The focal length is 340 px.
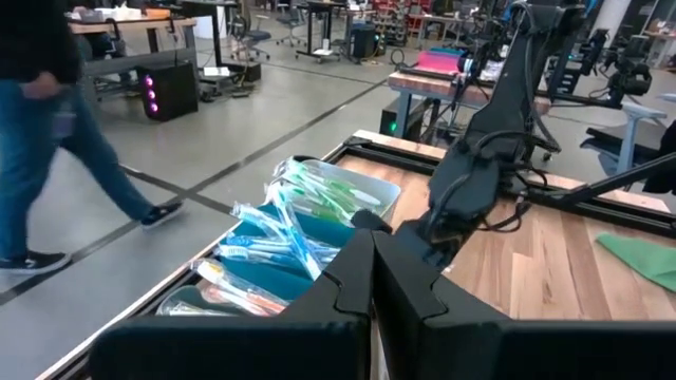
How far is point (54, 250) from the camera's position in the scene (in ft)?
5.616

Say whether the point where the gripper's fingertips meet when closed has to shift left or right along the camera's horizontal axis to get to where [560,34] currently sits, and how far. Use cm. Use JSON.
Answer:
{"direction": "right", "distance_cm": 27.1}

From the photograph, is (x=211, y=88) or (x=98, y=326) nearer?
(x=98, y=326)

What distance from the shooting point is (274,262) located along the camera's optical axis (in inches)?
17.44

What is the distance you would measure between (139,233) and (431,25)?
5.523 m

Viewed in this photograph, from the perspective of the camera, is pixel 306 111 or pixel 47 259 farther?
pixel 306 111

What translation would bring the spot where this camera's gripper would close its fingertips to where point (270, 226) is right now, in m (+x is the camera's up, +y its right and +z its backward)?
(-0.028, -0.107, -0.370)

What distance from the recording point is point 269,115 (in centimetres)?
365.5

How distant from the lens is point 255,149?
291.7cm

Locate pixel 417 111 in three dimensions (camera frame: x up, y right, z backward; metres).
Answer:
(0.534, 0.508, -2.235)

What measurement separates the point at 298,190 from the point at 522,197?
493mm

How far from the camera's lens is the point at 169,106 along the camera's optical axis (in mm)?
3389

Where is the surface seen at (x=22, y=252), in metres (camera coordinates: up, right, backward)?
(-0.272, -1.439, -1.533)

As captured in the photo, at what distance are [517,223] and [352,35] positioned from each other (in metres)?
5.682

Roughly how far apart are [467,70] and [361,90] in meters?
3.342

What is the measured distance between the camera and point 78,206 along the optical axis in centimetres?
204.5

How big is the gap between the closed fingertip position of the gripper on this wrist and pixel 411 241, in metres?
0.268

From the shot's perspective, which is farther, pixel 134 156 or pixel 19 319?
pixel 134 156

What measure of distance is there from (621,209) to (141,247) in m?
1.975

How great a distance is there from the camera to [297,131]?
3326mm

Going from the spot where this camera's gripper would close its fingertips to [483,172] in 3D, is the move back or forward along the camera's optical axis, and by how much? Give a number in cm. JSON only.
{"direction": "forward", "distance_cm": 26.7}

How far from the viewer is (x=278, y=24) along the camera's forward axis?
240.45 inches

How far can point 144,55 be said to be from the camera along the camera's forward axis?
3.309 meters

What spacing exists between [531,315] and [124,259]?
5.997ft

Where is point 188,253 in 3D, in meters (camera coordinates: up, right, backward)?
(-0.317, -0.787, -1.768)

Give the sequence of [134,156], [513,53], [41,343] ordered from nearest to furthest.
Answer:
1. [513,53]
2. [41,343]
3. [134,156]

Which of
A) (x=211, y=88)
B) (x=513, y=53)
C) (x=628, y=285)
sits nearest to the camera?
(x=513, y=53)
